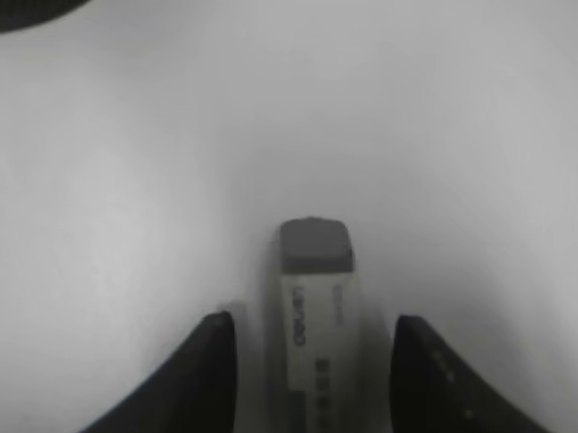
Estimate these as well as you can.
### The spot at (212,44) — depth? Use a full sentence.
The spot at (212,44) is at a depth of 0.125 m.

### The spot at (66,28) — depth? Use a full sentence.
The spot at (66,28) is at a depth of 0.123 m.

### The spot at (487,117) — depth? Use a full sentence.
The spot at (487,117) is at a depth of 0.126 m.

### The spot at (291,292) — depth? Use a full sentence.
The spot at (291,292) is at a depth of 0.104 m.

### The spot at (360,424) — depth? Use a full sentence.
The spot at (360,424) is at a depth of 0.104 m.

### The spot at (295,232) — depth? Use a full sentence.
The spot at (295,232) is at a depth of 0.115 m.

